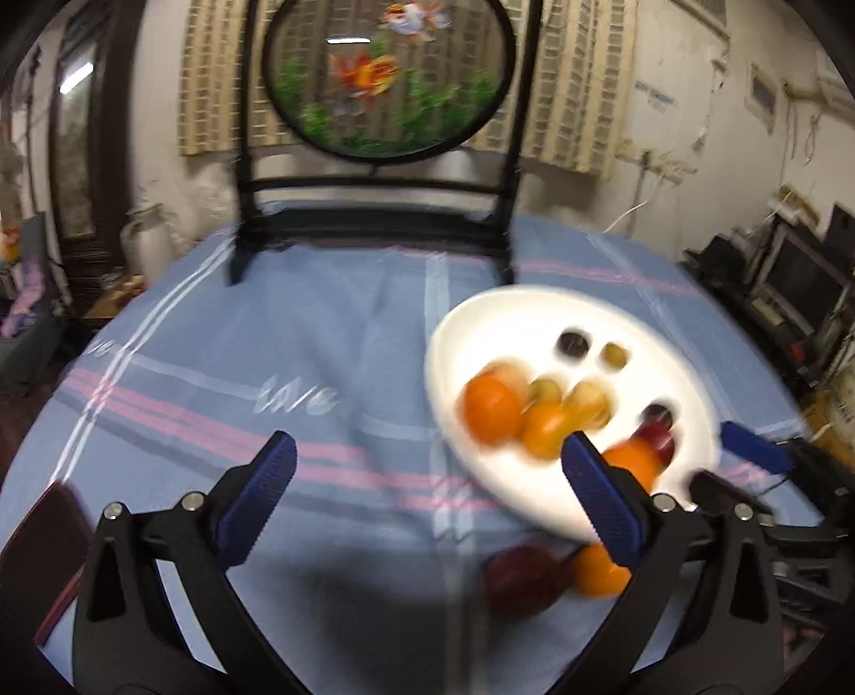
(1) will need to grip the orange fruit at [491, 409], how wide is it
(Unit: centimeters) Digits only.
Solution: 4.2
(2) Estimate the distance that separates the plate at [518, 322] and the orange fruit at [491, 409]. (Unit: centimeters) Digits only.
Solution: 14.5
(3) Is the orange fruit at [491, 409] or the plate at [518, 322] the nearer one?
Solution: orange fruit
